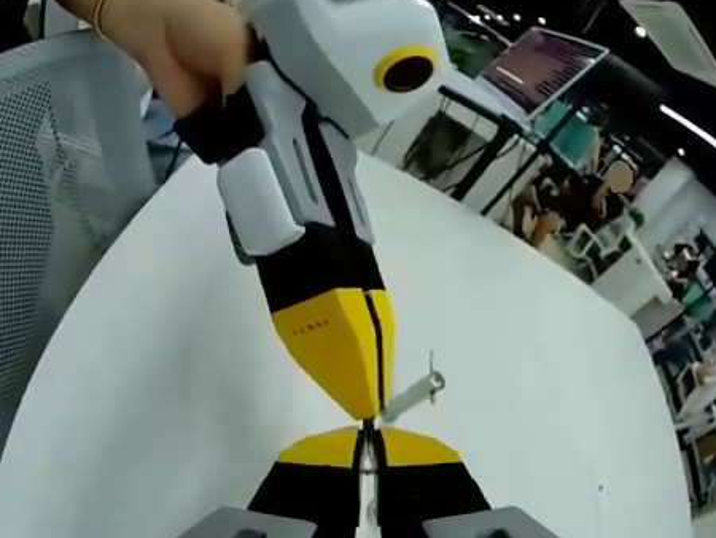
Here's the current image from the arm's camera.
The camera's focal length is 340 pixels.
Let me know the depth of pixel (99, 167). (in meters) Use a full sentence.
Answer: The z-distance from the camera to pixel (99, 167) is 0.211 m.
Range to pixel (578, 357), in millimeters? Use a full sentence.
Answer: The camera is separated from pixel (578, 357) by 449 mm.
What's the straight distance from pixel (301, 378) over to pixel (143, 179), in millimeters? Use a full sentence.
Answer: Measured point to point, pixel (301, 378) and pixel (143, 179) are 230 mm apart.
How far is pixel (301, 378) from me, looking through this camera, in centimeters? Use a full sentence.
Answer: Measured from the camera, pixel (301, 378) is 23.1 cm away.
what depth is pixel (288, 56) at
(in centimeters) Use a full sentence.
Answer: From the lens, pixel (288, 56) is about 9.6 cm away.
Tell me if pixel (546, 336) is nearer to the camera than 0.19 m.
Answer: No
